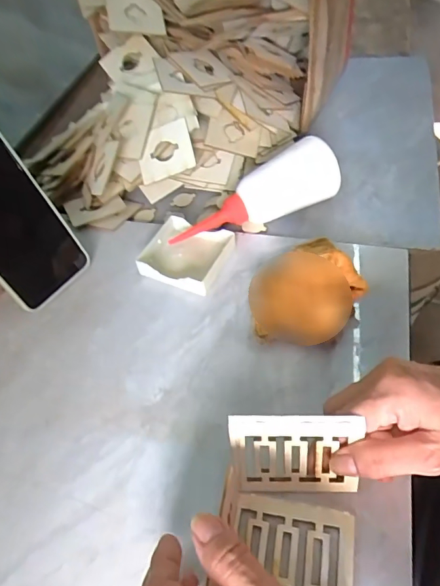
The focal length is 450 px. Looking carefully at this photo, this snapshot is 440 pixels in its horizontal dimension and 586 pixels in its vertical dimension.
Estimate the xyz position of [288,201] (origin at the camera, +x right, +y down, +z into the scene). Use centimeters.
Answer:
(7.1, -9.4, 46.4)

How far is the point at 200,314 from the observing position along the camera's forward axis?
1.339 ft

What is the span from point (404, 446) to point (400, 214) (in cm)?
27.5

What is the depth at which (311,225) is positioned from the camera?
1.528 feet

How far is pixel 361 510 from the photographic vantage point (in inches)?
11.32

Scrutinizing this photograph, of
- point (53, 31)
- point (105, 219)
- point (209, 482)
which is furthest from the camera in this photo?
point (53, 31)

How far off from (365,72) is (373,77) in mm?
21

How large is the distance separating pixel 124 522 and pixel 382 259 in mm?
311

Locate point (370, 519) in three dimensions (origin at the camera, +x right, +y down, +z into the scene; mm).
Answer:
(95, 143, 284)

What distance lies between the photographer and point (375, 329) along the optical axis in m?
0.372

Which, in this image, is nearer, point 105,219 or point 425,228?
point 425,228

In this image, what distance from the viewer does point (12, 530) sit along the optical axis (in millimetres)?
304

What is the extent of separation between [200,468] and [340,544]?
0.333 feet

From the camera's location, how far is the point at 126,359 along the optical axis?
38.2cm

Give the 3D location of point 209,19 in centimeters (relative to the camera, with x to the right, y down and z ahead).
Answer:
(-1.2, -31.2, 51.3)

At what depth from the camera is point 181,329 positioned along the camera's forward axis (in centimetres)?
39.9

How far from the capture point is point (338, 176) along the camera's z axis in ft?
1.507

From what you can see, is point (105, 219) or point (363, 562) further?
point (105, 219)

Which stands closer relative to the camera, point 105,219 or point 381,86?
point 105,219

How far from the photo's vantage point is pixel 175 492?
0.310 metres

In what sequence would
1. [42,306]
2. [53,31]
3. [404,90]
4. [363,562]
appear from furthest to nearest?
[53,31] > [404,90] > [42,306] > [363,562]

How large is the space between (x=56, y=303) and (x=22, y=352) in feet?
0.186

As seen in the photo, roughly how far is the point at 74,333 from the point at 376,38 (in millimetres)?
736
